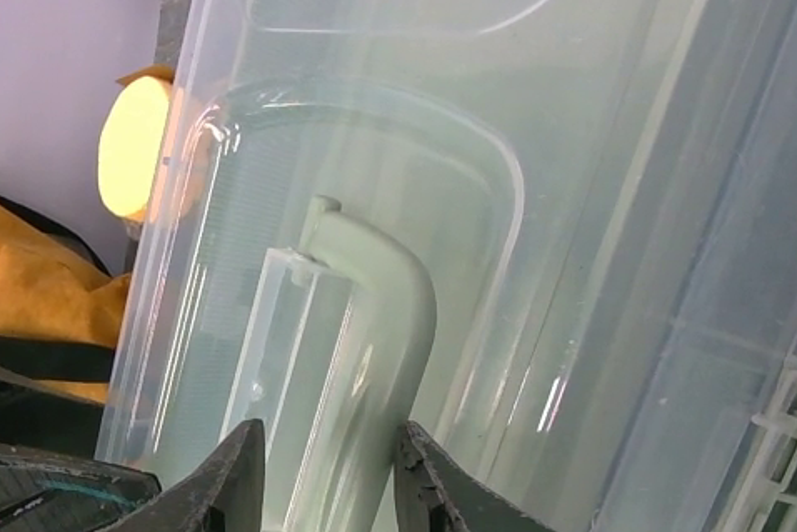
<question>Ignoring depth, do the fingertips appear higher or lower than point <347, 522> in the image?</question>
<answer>In the image, the fingertips appear higher than point <347, 522>.</answer>
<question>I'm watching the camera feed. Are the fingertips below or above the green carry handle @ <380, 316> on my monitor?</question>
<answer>In the 2D image, the fingertips are below the green carry handle @ <380, 316>.</answer>
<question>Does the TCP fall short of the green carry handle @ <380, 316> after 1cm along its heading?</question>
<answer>yep</answer>
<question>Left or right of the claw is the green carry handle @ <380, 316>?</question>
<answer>That's right.</answer>
